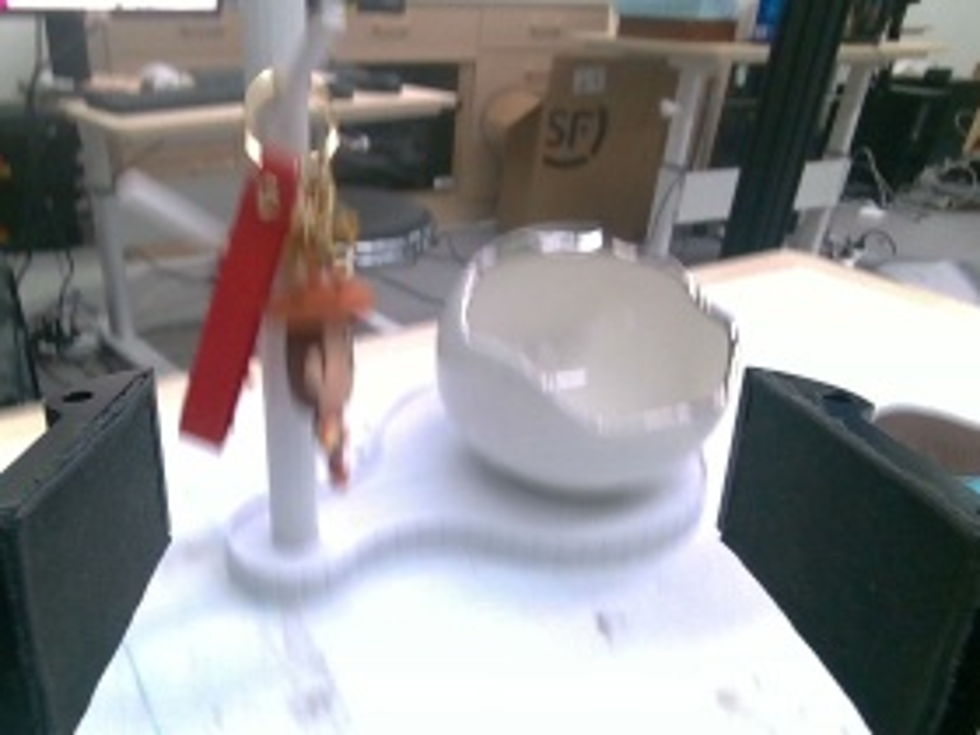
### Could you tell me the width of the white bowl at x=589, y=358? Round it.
Best guess: 12 cm.

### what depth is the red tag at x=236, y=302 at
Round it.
Looks like 25 cm.

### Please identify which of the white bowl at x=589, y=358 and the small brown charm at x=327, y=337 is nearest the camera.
The nearer one is the small brown charm.

